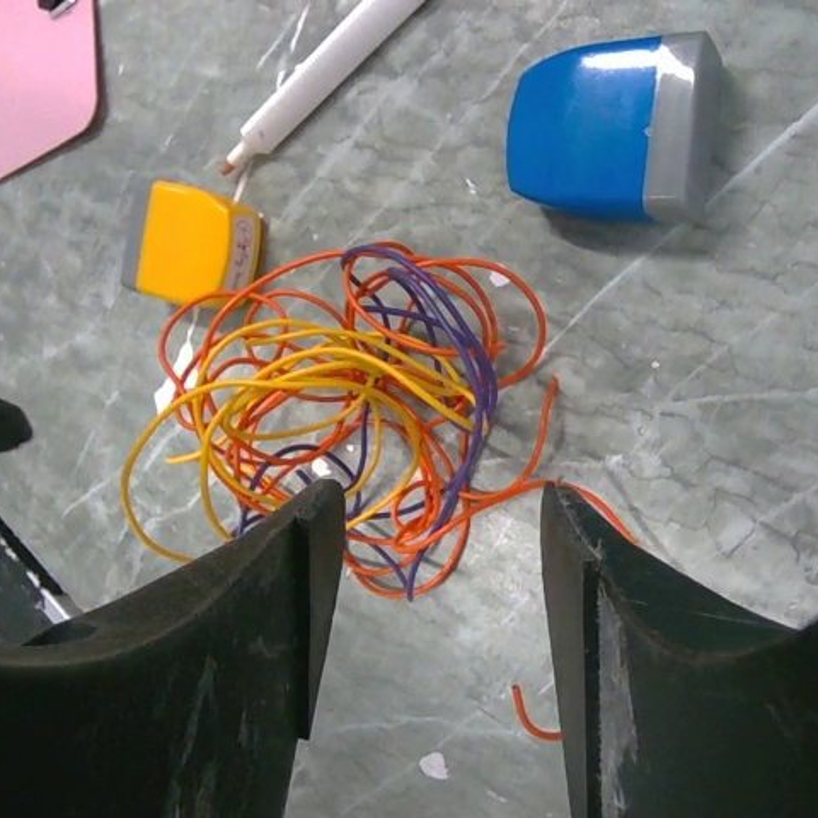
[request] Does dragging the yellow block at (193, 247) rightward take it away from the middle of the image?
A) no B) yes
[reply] A) no
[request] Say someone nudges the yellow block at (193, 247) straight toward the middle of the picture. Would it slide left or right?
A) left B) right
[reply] B) right
